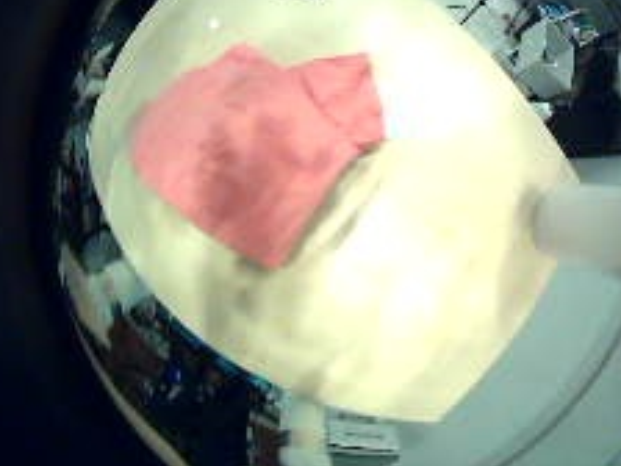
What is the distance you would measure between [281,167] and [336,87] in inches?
5.71

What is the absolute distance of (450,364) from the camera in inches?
13.85

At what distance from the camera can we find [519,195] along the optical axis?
0.24 meters

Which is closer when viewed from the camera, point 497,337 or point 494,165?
point 494,165

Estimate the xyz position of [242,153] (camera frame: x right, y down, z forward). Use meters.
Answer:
(-0.079, -0.079, 0.231)

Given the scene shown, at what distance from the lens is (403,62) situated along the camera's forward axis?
0.770 ft

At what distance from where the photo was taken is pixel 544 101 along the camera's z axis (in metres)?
0.40

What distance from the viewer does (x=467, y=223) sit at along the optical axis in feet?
0.90

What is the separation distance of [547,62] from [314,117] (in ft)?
5.34

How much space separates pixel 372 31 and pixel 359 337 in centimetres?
50.9

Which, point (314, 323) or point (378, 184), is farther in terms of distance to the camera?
point (314, 323)

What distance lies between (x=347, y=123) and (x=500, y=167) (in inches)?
10.96

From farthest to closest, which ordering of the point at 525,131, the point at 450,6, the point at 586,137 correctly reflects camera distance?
the point at 450,6 → the point at 586,137 → the point at 525,131

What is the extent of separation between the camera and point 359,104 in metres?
0.26

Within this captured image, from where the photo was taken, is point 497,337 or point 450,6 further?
point 450,6

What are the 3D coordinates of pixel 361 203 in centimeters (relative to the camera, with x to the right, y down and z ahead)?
(7.1, -4.1, 29.7)

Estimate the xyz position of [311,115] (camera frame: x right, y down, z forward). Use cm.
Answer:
(-0.8, -13.3, 23.1)

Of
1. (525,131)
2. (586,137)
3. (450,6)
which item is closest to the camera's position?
(525,131)

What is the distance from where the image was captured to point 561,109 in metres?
0.35

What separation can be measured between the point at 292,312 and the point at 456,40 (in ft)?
1.80

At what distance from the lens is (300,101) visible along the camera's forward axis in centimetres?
23.5

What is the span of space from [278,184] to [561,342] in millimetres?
1022

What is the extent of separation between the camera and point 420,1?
195 millimetres
